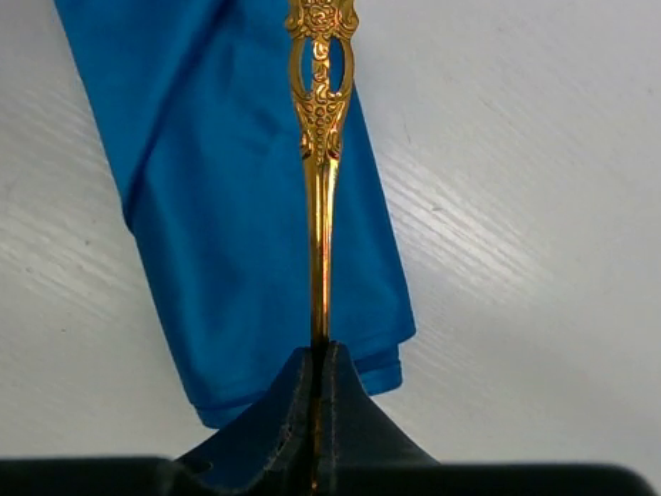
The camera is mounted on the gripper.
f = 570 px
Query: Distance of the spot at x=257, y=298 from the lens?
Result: Depth: 19.2 centimetres.
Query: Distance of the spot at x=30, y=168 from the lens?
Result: Depth: 19.9 centimetres.
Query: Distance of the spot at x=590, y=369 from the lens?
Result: Depth: 24.4 centimetres.
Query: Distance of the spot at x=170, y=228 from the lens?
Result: Depth: 18.9 centimetres.
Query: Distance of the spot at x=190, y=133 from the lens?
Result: Depth: 18.6 centimetres.
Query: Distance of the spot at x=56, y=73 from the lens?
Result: Depth: 19.6 centimetres.
